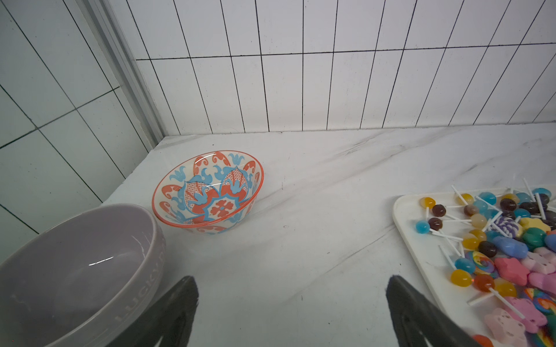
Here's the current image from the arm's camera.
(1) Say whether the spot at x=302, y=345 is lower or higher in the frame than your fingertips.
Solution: Lower
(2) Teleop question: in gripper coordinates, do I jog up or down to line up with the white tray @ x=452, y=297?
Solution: Down
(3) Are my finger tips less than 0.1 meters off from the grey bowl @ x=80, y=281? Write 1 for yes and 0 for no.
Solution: 0
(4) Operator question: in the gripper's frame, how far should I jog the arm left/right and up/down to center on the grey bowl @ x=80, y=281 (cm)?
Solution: Left 17.8 centimeters, down 6.4 centimeters
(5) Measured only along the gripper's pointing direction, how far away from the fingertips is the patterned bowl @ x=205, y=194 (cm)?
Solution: 15.6 centimeters
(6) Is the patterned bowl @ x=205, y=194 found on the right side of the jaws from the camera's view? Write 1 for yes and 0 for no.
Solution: 0
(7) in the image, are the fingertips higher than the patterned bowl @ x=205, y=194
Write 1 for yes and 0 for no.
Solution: 0
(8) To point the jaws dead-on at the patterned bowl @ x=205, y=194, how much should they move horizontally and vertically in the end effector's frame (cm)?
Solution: Left 10.8 centimeters, down 5.0 centimeters
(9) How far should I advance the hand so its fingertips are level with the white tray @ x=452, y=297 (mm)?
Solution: 45 millimeters
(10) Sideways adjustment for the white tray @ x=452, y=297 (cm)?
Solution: Right 14.5 centimeters
